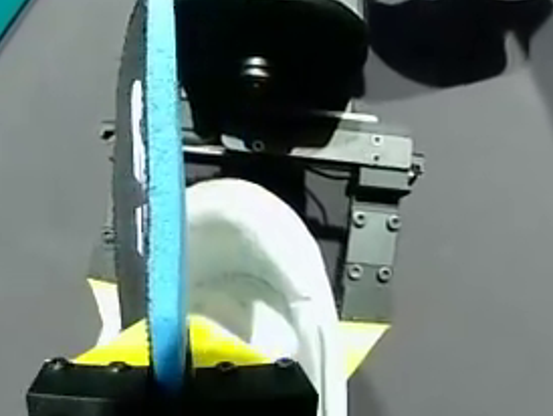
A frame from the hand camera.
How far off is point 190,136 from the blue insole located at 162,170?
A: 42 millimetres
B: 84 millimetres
B

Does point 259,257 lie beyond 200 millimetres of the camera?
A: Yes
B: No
B

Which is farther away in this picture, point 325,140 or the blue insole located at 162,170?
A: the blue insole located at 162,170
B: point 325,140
B

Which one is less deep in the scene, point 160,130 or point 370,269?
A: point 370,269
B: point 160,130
B

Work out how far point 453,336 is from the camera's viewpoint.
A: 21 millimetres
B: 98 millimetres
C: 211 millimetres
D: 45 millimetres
C

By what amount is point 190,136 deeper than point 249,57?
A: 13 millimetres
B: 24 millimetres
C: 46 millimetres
C

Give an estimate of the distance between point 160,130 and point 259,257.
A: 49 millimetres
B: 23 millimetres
A

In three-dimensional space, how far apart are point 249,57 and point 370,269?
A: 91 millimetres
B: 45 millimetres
A

